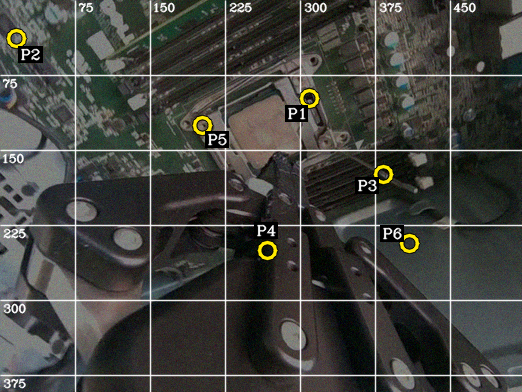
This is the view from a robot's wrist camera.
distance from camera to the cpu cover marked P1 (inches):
8.3
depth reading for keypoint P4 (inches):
3.4
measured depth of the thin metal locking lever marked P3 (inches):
9.2
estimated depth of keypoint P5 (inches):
8.6
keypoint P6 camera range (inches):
8.4
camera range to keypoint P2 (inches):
7.8
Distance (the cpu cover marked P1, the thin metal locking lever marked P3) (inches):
3.1
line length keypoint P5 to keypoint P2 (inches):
4.9
